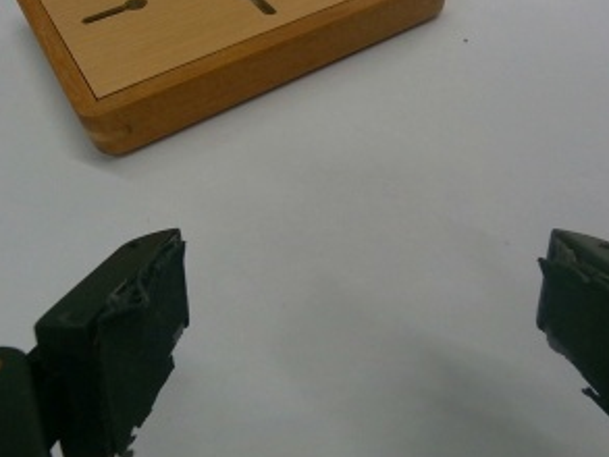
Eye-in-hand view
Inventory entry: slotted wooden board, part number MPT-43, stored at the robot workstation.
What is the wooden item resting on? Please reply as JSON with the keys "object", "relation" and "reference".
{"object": "wooden board", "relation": "on", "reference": "white surface"}

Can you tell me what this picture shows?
A robot gripper's two dark, worn fingers are open above a white surface, with part of a wooden board with cut-out slots visible at the top left.

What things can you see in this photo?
I can see a wooden board with slots, two dark gripper fingers and a white surface.

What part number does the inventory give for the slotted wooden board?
The part number is MPT-43.

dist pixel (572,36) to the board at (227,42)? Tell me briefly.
Roughly 16.3 cm in a straight line.

